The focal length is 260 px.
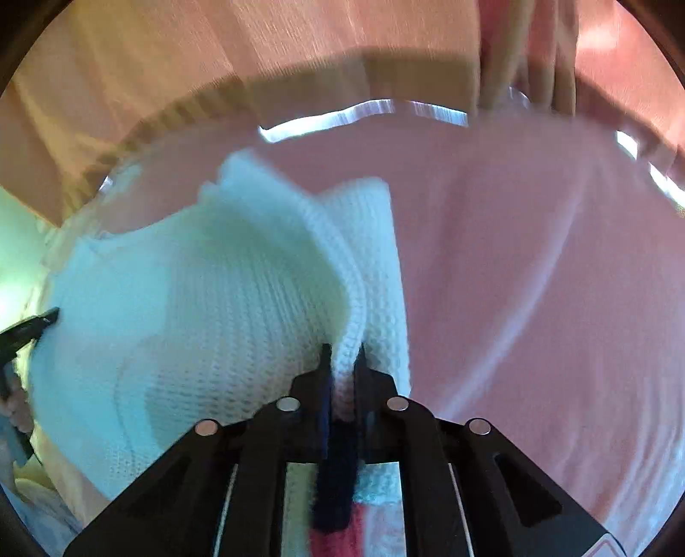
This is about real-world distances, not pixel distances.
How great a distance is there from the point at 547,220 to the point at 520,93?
8.76 inches

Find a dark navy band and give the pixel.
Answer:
(335, 484)

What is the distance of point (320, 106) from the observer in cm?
24.3

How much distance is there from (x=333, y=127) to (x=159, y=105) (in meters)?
0.303

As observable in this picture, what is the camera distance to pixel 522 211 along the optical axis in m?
0.145

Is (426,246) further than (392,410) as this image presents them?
Yes

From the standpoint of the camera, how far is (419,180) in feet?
0.582

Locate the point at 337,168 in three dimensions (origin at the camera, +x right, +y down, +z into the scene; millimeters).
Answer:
(-5, -98, 200)

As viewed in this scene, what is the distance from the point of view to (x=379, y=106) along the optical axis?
0.242 meters

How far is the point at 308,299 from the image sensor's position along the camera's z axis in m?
0.126

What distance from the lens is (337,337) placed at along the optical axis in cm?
10.8

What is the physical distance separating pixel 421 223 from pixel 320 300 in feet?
0.273

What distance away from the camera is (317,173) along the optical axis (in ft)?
0.661

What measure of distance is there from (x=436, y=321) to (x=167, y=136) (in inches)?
19.24

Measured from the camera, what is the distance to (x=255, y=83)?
0.211m

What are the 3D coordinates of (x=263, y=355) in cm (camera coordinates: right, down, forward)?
(-3.9, 3.3, 12.2)

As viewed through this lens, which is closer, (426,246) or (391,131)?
(426,246)
